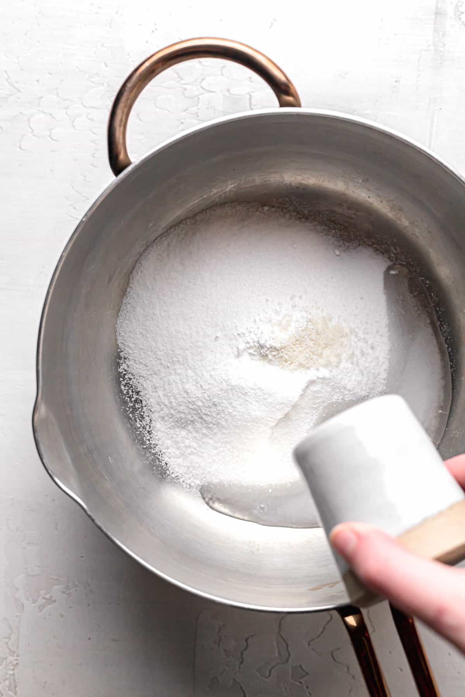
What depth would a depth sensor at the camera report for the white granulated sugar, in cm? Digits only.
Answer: 40.7
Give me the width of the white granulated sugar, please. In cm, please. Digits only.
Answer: 13.6
